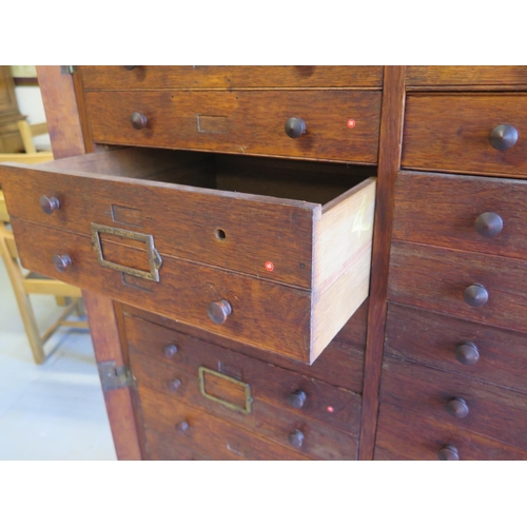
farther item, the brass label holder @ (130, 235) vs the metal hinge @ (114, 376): The metal hinge.
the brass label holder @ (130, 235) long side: 8 cm.
